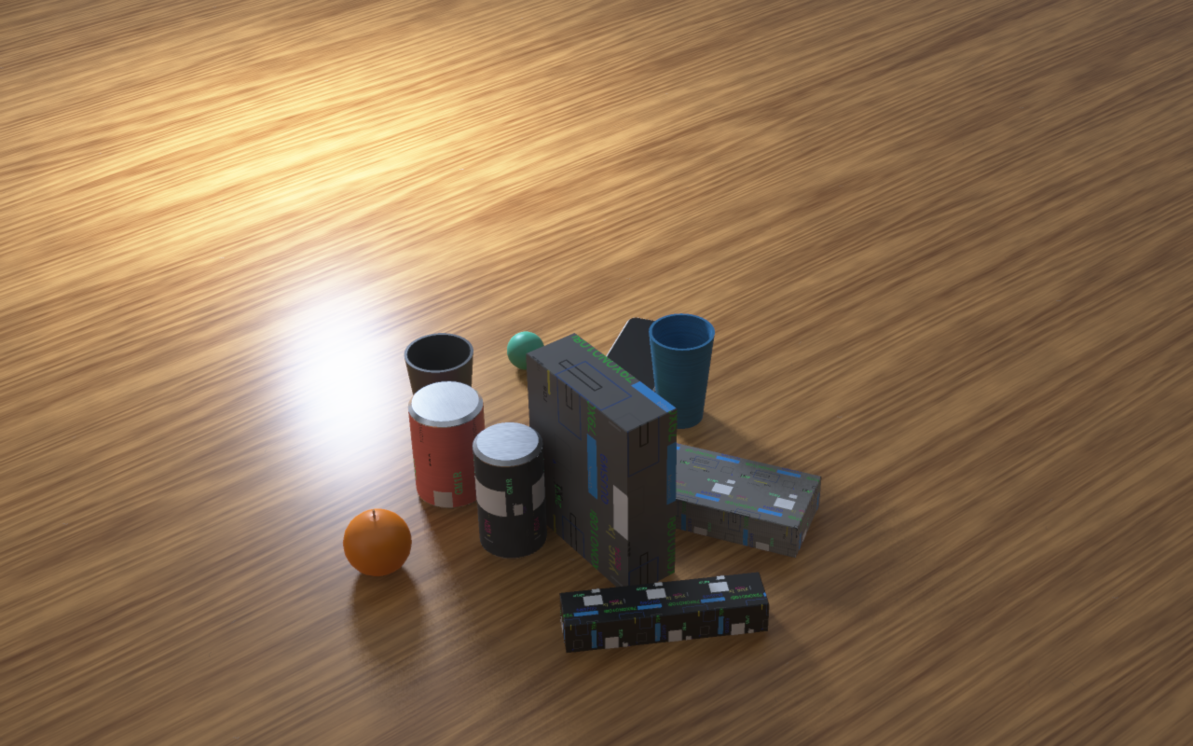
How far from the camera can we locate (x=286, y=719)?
4.695ft

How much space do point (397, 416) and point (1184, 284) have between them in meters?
0.951

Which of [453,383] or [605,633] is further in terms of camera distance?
[453,383]

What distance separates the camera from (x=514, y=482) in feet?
5.038

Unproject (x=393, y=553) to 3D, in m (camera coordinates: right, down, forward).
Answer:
(-0.190, 0.169, 1.548)

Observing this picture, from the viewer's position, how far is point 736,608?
4.876ft

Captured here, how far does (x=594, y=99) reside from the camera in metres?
2.410

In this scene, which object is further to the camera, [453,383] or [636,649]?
[453,383]

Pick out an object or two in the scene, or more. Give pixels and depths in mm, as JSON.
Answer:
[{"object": "box", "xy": [664, 612], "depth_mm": 1482}]

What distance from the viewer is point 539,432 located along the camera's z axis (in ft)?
5.160

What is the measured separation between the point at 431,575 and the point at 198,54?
4.219 ft

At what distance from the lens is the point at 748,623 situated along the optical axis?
1.499 meters

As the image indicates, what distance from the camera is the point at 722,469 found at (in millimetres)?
1642

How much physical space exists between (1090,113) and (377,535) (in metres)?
1.319

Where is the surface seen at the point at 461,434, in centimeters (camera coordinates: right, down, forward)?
(-13.1, 5.9, 160.4)

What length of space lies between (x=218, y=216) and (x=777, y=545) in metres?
0.946

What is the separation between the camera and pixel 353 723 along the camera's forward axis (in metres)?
1.426

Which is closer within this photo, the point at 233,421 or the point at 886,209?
the point at 233,421
